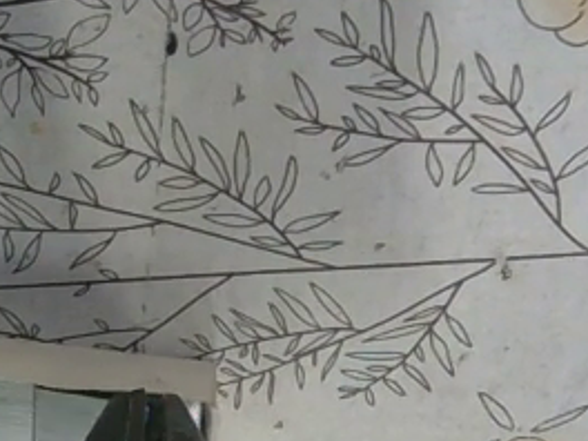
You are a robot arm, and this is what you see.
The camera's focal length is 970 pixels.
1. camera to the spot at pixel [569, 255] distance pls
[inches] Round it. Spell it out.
Six inches
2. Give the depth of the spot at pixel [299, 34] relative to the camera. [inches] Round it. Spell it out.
Five inches
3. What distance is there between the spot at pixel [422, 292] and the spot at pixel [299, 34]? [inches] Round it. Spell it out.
Two inches
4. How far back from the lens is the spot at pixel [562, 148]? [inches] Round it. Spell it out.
Six inches
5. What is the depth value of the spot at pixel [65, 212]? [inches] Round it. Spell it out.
Six inches
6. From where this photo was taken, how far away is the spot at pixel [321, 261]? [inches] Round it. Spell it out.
Six inches
